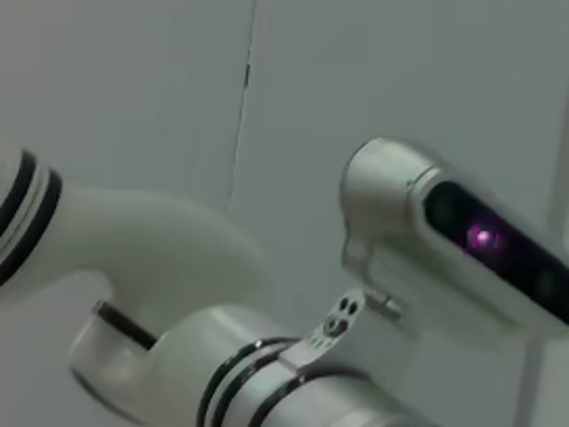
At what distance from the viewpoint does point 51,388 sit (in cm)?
156.2

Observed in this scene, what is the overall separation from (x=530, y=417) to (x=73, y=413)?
558 mm

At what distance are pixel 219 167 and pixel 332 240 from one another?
0.513 ft

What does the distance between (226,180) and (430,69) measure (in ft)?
0.885

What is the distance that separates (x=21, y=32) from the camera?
1.489 metres

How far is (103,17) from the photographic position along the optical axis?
4.853 feet

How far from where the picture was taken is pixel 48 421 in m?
1.569

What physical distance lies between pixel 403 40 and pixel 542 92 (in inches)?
6.73

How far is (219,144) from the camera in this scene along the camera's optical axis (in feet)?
4.874

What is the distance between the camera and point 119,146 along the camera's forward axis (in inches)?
58.90

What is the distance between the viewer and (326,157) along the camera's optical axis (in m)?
1.477

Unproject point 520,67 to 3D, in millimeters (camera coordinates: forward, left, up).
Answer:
(1444, -269, 167)

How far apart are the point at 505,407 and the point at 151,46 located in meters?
0.592

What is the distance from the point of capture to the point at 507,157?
1.456m

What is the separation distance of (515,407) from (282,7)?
21.37 inches

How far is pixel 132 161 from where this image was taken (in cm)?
149.7

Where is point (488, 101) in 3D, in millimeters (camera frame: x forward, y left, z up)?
(1452, -235, 130)

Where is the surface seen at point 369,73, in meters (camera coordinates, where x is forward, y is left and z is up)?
(1.461, -0.099, 0.160)
